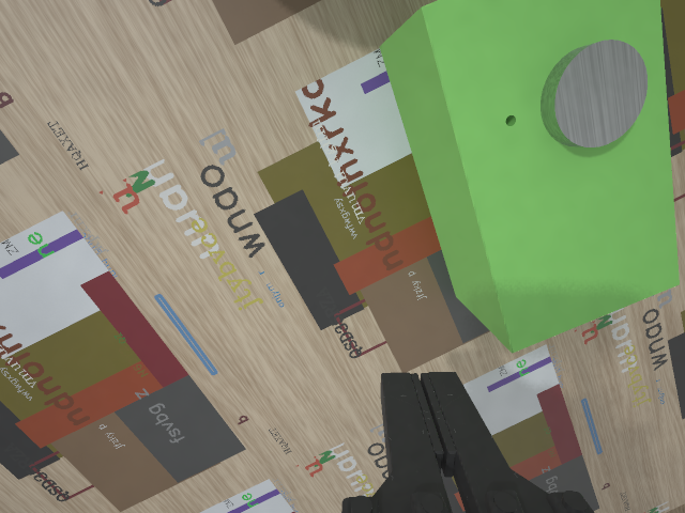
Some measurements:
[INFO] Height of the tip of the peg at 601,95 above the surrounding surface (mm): 8
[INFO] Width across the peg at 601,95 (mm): 36
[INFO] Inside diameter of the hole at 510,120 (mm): 4
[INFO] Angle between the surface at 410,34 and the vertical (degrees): 0
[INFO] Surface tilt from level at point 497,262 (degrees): 0
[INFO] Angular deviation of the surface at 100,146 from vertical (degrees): 90
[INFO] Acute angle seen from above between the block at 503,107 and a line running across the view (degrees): 69
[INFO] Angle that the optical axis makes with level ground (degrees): 70
